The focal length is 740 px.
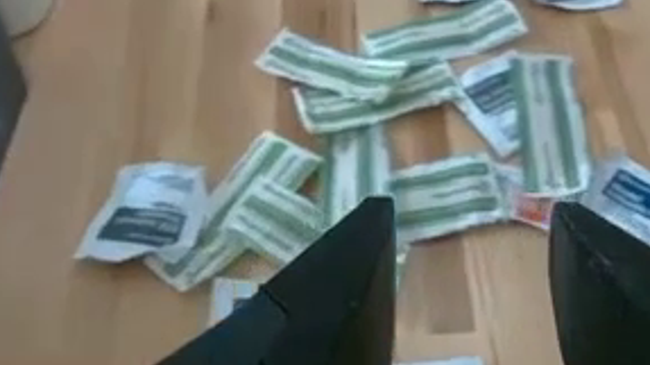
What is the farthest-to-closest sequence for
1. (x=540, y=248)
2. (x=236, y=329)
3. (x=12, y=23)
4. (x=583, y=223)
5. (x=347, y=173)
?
(x=12, y=23)
(x=347, y=173)
(x=540, y=248)
(x=583, y=223)
(x=236, y=329)

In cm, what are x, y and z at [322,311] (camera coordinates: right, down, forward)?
(0.0, 1.2, 7.3)

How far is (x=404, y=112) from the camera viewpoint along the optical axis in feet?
1.230

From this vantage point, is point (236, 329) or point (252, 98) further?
point (252, 98)

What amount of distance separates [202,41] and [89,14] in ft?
0.246

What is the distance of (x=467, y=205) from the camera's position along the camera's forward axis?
338mm

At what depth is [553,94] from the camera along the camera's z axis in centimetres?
37.0

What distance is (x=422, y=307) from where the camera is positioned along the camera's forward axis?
0.316 m

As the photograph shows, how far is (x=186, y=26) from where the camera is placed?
42.7 cm

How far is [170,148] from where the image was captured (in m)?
0.379

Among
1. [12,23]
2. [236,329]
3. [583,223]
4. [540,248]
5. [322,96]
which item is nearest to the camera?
[236,329]

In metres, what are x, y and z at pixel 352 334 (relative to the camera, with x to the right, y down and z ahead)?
(0.003, 0.014, 0.069)

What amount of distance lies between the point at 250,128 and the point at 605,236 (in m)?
0.302

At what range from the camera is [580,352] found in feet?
0.296

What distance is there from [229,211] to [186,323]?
0.054 meters

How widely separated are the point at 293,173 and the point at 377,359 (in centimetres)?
27.6

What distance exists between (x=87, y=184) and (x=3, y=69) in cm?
7.4

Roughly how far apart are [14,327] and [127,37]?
0.565 ft

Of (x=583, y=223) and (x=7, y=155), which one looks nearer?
(x=583, y=223)

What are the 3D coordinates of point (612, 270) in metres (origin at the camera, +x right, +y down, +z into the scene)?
(0.032, 0.010, 0.080)

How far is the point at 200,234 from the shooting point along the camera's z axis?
0.344 m

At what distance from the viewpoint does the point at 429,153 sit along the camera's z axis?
36.0 cm

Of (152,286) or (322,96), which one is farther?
(322,96)
